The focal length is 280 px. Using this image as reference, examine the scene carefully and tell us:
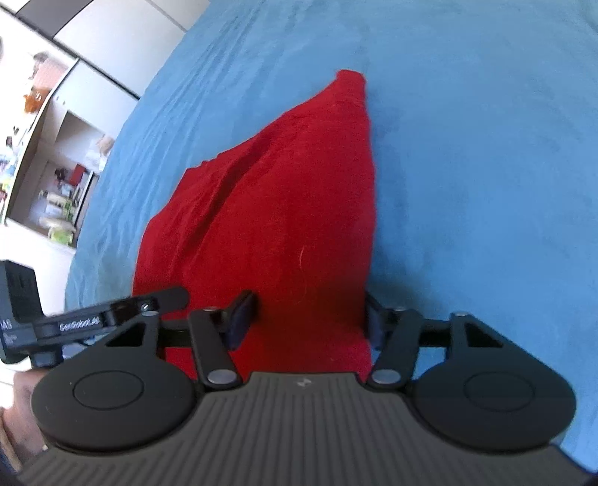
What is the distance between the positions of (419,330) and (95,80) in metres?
1.039

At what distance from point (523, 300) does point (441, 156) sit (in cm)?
10.5

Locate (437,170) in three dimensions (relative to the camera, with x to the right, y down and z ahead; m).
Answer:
(0.087, -0.044, 0.161)

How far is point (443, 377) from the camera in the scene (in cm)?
5.4

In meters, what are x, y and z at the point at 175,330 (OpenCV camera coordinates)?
(-0.042, 0.031, 0.081)

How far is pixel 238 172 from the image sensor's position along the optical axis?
20.5 centimetres

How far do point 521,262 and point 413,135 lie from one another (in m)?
0.115

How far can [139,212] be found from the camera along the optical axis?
0.384 meters

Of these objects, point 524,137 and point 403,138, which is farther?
point 403,138

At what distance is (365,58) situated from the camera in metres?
0.240

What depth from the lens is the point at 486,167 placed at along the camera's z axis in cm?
14.2

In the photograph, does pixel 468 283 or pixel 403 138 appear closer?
pixel 468 283

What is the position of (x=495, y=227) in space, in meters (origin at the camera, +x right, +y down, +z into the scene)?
(0.108, -0.006, 0.129)

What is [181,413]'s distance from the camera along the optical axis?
0.044 meters

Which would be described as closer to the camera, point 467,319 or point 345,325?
point 467,319

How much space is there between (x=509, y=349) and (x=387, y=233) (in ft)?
0.373

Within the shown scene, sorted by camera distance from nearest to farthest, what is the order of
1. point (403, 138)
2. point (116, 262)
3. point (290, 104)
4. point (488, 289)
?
point (488, 289)
point (403, 138)
point (290, 104)
point (116, 262)

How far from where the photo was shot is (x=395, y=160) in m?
0.181

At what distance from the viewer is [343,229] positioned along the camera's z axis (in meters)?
0.137

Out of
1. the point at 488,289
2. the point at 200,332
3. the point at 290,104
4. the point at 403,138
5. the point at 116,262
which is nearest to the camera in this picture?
the point at 200,332

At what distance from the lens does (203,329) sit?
0.081m

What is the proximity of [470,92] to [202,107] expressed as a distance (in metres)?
0.398

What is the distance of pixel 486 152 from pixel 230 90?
0.368 meters
